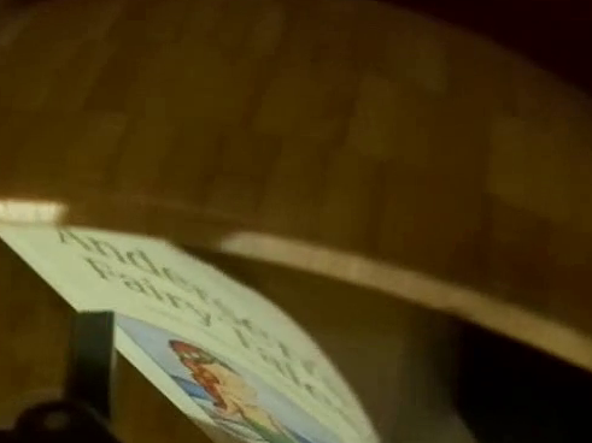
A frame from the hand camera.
depth of the wooden bowl seen at (199, 96) (cm) = 12.8
excess range of the point at (506, 76) relative to the point at (135, 118) (cm) = 2.6
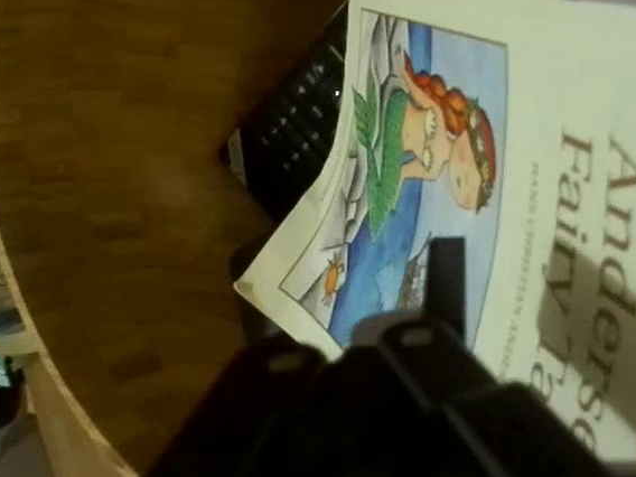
depth of the wooden bowl seen at (120, 53) (cm) = 36.2
excess range of the point at (211, 239) relative to the white book seen at (611, 221) (cm) = 25.1
